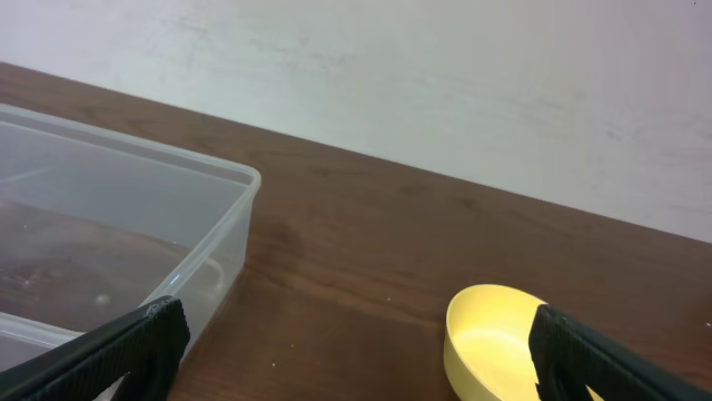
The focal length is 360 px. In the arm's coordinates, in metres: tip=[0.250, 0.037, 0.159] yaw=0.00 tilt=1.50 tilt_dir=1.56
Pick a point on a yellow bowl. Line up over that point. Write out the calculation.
Yellow bowl: pixel (481, 340)
Where the gripper would land: below the picture
Gap right in the picture ≈ 0.137 m
Gap up in the picture ≈ 0.155 m
Picture right, in the arm's axes = (cos(yaw), sin(yaw)) = (cos(0.00), sin(0.00)) = (1.000, 0.000)
Picture up, in the arm's axes = (-sin(yaw), cos(yaw)) = (0.000, 1.000)
Move = gap right * picture right + gap up * picture up = 0.137 * (1.000, 0.000) + 0.155 * (0.000, 1.000) = (0.137, 0.155) m
Goal = tip + move = (0.250, 0.037) + (0.137, 0.155) = (0.387, 0.192) m
Distance to move = sqrt(0.137^2 + 0.155^2) = 0.207 m
Lined up before moving (within 0.02 m)? 0.207 >= 0.02, so no
